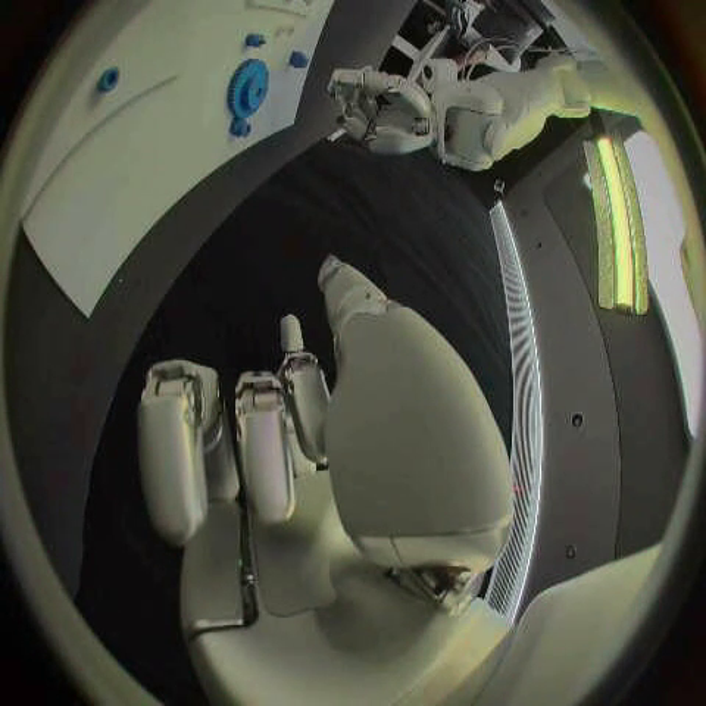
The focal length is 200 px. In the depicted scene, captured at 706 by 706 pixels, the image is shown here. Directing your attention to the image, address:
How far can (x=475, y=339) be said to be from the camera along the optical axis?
1038mm

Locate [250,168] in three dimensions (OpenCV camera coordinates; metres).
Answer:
(-0.159, -0.244, 0.250)

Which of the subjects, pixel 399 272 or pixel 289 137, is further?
pixel 399 272

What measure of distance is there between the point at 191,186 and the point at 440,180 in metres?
2.089

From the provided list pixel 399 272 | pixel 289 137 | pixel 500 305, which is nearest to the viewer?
pixel 289 137

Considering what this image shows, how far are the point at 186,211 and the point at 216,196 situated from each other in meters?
0.059

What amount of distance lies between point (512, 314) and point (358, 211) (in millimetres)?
1387

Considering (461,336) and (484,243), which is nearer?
(461,336)

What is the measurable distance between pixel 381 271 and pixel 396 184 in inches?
27.58

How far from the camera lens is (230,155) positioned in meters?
0.186

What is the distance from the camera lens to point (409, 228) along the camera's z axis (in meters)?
1.043

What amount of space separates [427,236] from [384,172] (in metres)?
0.472

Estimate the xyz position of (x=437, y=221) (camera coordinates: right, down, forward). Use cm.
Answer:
(64.3, -75.7, 121.6)

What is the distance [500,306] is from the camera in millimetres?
1291

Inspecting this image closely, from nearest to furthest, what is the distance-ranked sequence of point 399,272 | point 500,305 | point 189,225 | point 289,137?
1. point 189,225
2. point 289,137
3. point 399,272
4. point 500,305

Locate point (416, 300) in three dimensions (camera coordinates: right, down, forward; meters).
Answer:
(0.335, -0.204, 0.913)

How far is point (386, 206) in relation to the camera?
101.7cm

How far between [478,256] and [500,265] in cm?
44.8

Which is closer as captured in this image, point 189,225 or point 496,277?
point 189,225

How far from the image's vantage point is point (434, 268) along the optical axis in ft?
3.407

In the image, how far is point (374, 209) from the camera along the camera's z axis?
3.173 ft

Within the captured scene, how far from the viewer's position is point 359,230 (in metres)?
0.880

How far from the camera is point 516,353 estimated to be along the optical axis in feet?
3.805
